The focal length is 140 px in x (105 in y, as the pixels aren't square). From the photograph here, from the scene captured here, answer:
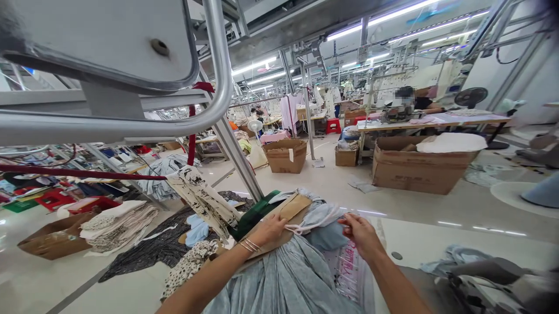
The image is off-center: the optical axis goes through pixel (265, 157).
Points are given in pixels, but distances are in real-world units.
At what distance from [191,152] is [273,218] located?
0.419m

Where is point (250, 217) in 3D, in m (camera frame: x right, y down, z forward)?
(-0.075, 0.401, 0.693)

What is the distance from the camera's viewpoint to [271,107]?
4.619 meters

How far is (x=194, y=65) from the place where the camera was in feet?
0.530

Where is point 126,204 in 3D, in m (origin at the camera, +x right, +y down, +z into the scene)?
(-2.143, 0.941, 2.112)

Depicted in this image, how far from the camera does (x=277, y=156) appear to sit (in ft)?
6.753

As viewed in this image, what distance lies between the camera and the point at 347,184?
1.830 meters

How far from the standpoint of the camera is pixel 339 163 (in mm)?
2082

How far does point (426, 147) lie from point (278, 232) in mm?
2044

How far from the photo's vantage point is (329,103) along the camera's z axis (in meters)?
4.146

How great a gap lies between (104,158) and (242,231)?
2.054m

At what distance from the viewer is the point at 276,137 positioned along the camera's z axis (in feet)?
10.434

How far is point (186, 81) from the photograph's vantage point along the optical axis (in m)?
0.153

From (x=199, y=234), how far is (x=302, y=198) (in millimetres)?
1555

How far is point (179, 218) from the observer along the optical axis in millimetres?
1937

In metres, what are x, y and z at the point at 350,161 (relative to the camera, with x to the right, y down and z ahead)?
(1.257, 0.062, 2.033)
